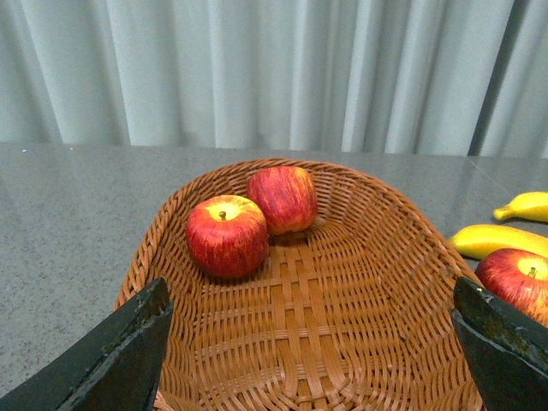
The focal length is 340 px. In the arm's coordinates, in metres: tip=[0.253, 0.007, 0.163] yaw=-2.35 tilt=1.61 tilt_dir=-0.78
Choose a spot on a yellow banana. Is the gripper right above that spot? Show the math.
Yellow banana: at (529, 205)
Spot straight below the gripper: below the image
Offset right in the image ~ 0.310 m
Offset up in the image ~ 0.292 m
Image right, in the arm's axes = (cos(yaw), sin(yaw)) = (cos(-2.35), sin(-2.35)) = (-0.703, -0.711)
Image up, in the arm's axes = (-sin(yaw), cos(yaw)) = (0.711, -0.703)
Move = offset right * image right + offset up * image up = 0.310 * (-0.703, -0.711) + 0.292 * (0.711, -0.703) = (-0.010, -0.426) m
Goal = tip + move = (0.253, 0.007) + (-0.010, -0.426) = (0.243, -0.419) m
Distance to move = sqrt((-0.010)**2 + (-0.426)**2) = 0.426 m
Lined up (within 0.02 m)? 0.426 >= 0.02, so no
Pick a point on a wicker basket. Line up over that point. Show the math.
Wicker basket: at (339, 325)
Spot straight below the gripper: below the image
Offset right in the image ~ 0.046 m
Offset up in the image ~ 0.116 m
Image right, in the arm's axes = (cos(yaw), sin(yaw)) = (cos(-2.35), sin(-2.35)) = (-0.703, -0.711)
Image up, in the arm's axes = (-sin(yaw), cos(yaw)) = (0.711, -0.703)
Move = offset right * image right + offset up * image up = 0.046 * (-0.703, -0.711) + 0.116 * (0.711, -0.703) = (0.050, -0.114) m
Goal = tip + move = (0.253, 0.007) + (0.050, -0.114) = (0.303, -0.107) m
Distance to move = sqrt(0.050**2 + (-0.114)**2) = 0.124 m
Lined up to begin with (within 0.02 m)? 0.124 >= 0.02, so no
